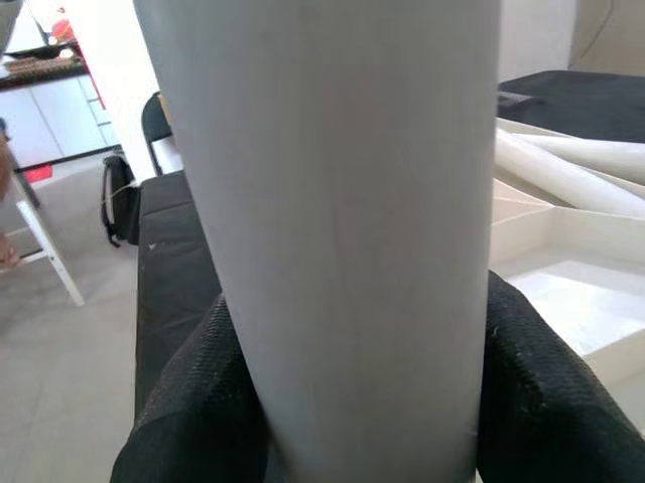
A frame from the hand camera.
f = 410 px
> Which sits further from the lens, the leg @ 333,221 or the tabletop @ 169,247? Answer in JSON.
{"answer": "tabletop"}
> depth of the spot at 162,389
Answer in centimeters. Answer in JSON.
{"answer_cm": 6.0}
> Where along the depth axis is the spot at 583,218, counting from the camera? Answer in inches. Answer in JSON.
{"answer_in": 12.0}
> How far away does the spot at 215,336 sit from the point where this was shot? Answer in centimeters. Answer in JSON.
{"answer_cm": 6.5}
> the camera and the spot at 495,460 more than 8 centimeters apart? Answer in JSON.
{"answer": false}
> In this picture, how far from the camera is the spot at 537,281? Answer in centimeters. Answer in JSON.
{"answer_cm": 27.4}
